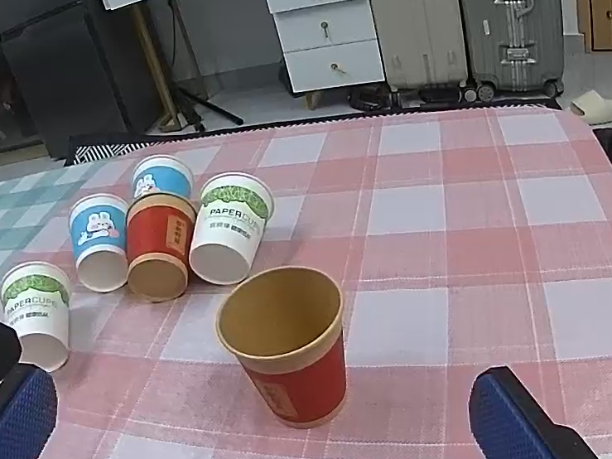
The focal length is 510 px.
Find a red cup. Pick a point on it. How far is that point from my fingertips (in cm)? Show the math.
Where the fingertips would meet: pixel (263, 369), depth ≈ 12.9 cm
Red cup: pixel (278, 323), depth ≈ 32.2 cm
Forward = object depth − fingertip depth = 32.2 − 12.9 = 19.3 cm
Right of the fingertips ≈ 1.1 cm
Down from the fingertips ≈ 2.4 cm
Distance = √(forward² + right² + down²) = √(19.3² + 1.1² + 2.4²) = 19.5 cm
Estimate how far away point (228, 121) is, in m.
2.095
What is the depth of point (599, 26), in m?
1.777
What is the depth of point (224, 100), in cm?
230.2
